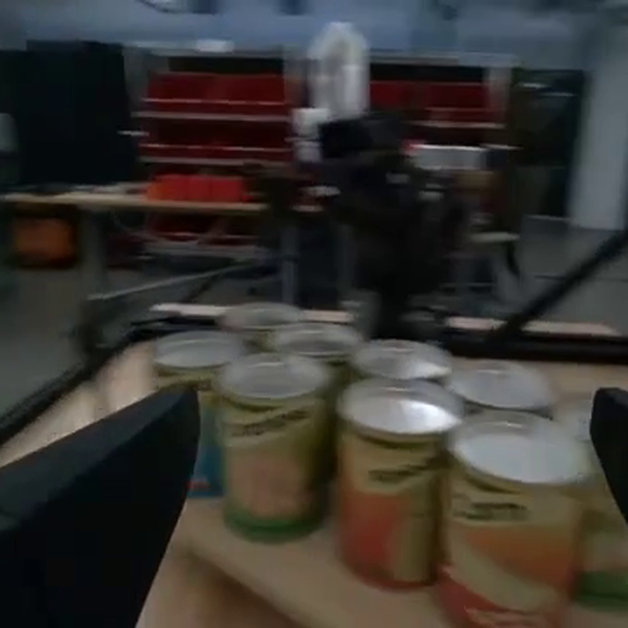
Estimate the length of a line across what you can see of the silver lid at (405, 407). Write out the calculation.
True span ~ 6.7 cm
Edge pixels: (339, 404), (462, 410)
Span in the image = sqrt((462 - 339)**2 + (410 - 404)**2) = 123 px
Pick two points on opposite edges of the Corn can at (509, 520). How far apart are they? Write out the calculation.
True span ~ 6.1 cm
Edge pixels: (443, 516), (579, 526)
Span in the image = sqrt((579 - 443)**2 + (526 - 516)**2) = 136 px
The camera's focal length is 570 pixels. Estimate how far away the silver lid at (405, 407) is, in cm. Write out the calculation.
Distance = focal length * true span / span in the image = 570 * 6.7 / 123 = 31.0 cm
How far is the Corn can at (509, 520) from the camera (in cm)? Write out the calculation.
Distance = focal length * true span / span in the image = 570 * 6.1 / 136 = 25.6 cm
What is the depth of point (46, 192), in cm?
324.6
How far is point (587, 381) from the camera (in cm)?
72.0
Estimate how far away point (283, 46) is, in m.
4.762
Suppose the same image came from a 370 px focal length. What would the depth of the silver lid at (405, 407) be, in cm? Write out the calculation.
Distance = focal length * true span / span in the image = 370 * 6.7 / 123 = 20.2 cm
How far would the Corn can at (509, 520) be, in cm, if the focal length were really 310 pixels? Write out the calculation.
Distance = focal length * true span / span in the image = 310 * 6.1 / 136 = 13.9 cm
